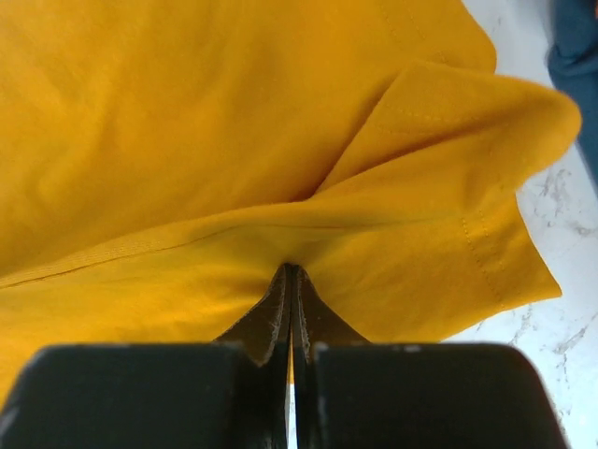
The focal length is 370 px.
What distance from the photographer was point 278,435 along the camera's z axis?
6.9 centimetres

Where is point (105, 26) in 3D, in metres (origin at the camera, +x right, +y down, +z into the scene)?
(-0.067, -0.070, 0.127)

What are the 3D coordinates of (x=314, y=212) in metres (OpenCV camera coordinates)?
(0.006, -0.005, 0.131)

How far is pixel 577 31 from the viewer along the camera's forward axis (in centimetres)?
12.2

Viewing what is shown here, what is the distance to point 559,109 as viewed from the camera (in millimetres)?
122

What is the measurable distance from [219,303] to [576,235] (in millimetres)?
148

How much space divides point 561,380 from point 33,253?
0.234 meters

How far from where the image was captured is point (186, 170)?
13.9 cm

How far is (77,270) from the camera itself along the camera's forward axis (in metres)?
0.140

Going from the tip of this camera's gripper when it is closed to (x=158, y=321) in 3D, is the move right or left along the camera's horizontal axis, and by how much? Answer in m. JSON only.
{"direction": "left", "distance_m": 0.056}

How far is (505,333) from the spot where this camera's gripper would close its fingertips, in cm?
9.8

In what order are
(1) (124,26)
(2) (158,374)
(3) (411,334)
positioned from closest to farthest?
(2) (158,374) < (1) (124,26) < (3) (411,334)

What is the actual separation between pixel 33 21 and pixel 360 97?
11.8 centimetres

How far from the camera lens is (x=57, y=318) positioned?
0.148 m

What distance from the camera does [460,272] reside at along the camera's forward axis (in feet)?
0.478

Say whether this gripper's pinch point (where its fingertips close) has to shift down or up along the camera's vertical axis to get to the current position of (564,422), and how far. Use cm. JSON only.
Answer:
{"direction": "down", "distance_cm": 7.1}

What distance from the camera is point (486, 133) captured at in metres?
0.131

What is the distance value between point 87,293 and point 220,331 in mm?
55

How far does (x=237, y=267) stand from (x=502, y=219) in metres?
0.106

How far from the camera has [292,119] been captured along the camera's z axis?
5.28 inches

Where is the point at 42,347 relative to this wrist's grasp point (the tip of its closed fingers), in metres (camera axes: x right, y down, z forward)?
(-0.105, 0.031, 0.003)

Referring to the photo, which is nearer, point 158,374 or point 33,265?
point 158,374

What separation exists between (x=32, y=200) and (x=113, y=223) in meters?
0.032

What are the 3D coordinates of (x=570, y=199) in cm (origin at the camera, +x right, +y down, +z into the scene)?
(10.9, -1.0, 14.5)

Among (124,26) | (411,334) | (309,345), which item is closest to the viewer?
(309,345)

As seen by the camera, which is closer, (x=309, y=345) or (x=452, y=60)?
(x=309, y=345)

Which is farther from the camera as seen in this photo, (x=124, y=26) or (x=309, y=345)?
(x=124, y=26)
